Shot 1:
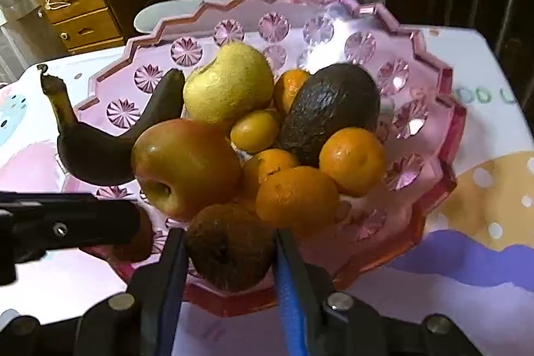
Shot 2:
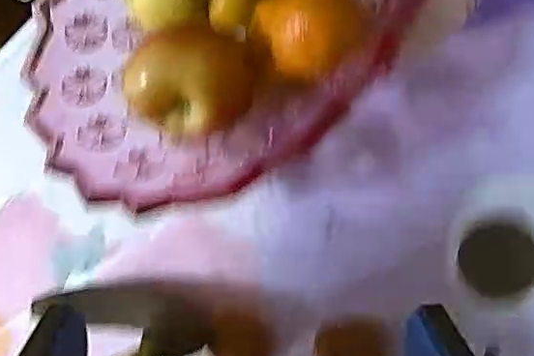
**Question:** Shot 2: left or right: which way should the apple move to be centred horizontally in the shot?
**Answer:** Right.

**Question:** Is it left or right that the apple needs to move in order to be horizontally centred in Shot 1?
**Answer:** Right.

